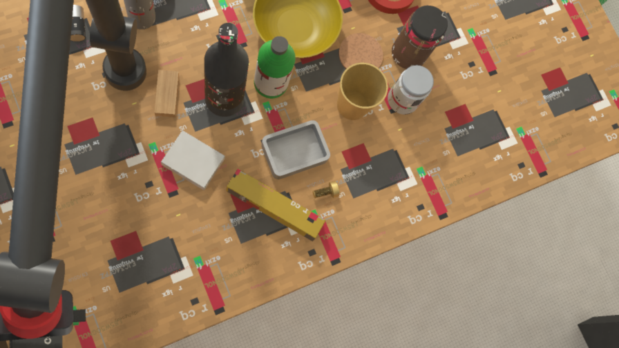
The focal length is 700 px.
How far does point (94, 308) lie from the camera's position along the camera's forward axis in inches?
49.07

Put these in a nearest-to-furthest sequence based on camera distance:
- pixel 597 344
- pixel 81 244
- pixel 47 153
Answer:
1. pixel 47 153
2. pixel 81 244
3. pixel 597 344

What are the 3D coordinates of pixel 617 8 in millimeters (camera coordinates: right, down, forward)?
(1125, -605, 2566)

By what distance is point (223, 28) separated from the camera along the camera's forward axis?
3.556ft

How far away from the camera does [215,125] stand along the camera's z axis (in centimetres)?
135.8

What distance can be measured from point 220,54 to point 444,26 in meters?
0.44

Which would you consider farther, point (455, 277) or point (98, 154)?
point (455, 277)

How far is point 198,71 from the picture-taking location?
1379 millimetres

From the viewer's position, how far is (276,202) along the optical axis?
1.30 meters

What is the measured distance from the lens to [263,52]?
1255 mm

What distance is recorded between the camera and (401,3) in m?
1.45

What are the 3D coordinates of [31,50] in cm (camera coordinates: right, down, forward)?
(-30.5, -13.5, 76.9)

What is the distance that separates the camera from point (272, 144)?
1361 mm

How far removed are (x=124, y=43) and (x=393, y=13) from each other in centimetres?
58.0

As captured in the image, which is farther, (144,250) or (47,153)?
(144,250)

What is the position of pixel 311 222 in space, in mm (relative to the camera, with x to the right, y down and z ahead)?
(3, 90, 1296)

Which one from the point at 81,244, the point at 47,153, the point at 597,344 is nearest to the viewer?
the point at 47,153

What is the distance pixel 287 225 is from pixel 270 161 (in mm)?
124

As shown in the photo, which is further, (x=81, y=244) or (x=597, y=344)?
(x=597, y=344)

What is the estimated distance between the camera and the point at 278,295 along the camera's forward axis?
1.30 m

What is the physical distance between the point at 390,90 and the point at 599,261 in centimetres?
129.8

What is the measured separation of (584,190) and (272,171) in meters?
1.45

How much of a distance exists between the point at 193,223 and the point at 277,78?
31.0cm
